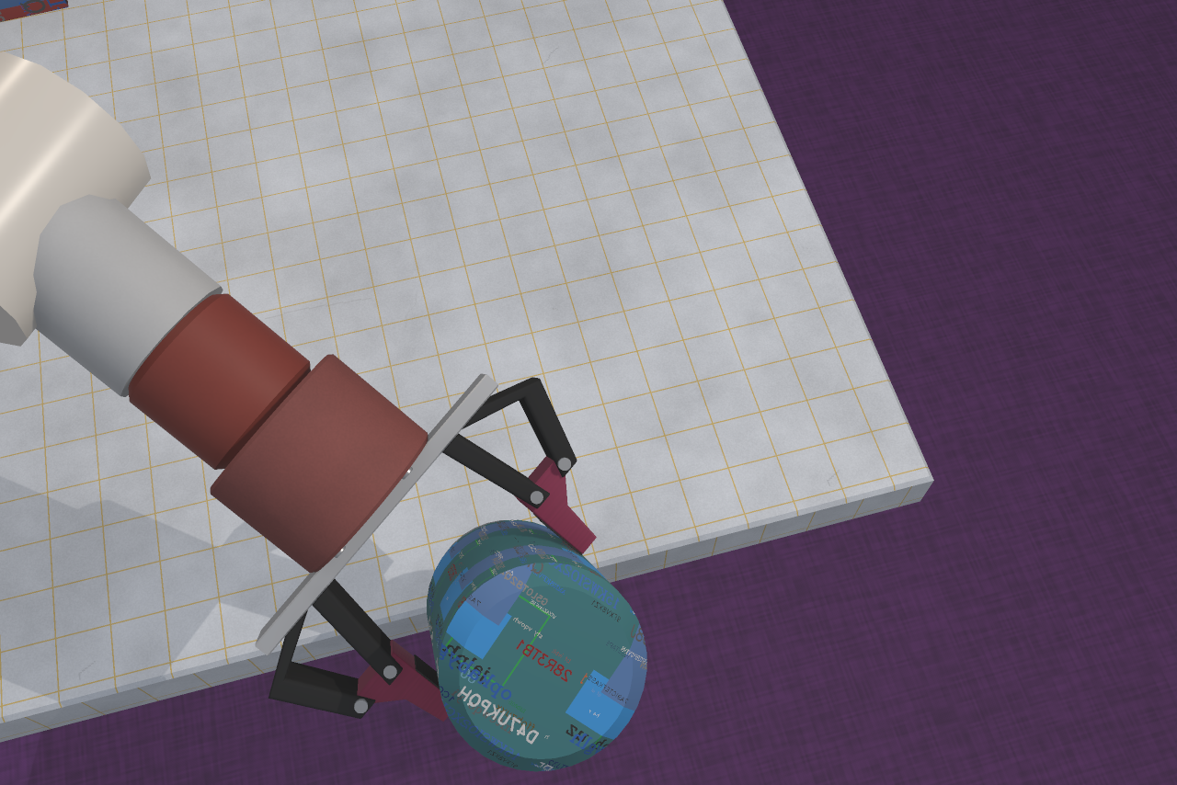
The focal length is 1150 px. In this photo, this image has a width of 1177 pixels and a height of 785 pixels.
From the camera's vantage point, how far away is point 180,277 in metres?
0.370

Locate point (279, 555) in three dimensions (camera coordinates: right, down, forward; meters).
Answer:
(-0.139, 0.074, 0.516)

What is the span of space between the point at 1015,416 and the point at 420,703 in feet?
3.504

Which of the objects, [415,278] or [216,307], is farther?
[415,278]

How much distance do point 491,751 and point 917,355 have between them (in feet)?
3.571

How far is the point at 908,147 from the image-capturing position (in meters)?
1.487

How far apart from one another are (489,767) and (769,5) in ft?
3.555

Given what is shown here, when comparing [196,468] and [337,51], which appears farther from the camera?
[337,51]

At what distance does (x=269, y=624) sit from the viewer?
1.281 feet

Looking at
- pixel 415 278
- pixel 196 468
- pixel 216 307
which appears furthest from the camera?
pixel 415 278

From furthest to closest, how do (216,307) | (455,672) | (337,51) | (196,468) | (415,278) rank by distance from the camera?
(337,51)
(415,278)
(196,468)
(216,307)
(455,672)

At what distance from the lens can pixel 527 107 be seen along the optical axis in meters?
0.634

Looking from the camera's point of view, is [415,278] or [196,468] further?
[415,278]

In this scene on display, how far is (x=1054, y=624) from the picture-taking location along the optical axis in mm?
1199

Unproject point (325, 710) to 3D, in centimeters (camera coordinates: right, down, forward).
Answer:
(-8.9, 10.7, 38.7)

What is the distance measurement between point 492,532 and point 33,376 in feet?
0.910

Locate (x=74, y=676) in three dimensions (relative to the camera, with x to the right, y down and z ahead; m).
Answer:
(-0.221, 0.122, 0.492)

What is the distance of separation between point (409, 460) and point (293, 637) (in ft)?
0.236

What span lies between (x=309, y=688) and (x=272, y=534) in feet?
0.180

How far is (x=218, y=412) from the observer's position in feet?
1.201

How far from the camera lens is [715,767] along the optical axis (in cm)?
113.6

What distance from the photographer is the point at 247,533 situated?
0.521 meters

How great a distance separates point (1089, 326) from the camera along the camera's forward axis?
4.471 feet
